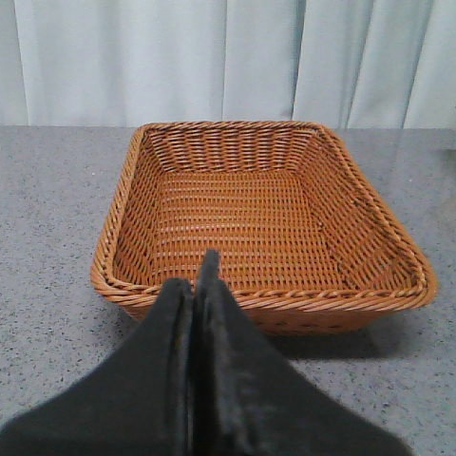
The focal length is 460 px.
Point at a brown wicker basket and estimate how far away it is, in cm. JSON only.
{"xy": [265, 299], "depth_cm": 30.3}
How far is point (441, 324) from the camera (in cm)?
38.0
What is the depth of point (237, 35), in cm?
69.5
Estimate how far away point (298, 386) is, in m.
0.072
